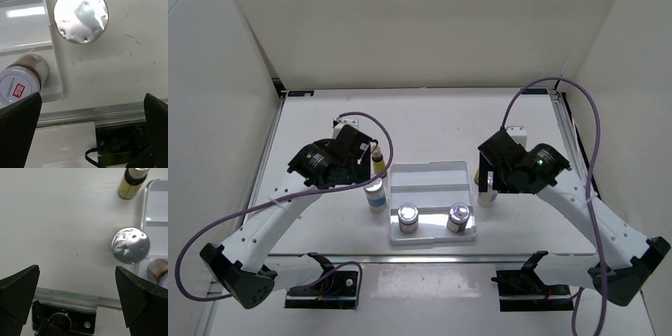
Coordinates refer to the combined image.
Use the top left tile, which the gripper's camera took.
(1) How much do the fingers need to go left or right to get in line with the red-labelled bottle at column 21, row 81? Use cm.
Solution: 10.3 centimetres to the left
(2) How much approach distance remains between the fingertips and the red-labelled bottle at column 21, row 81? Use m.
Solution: About 0.071 metres
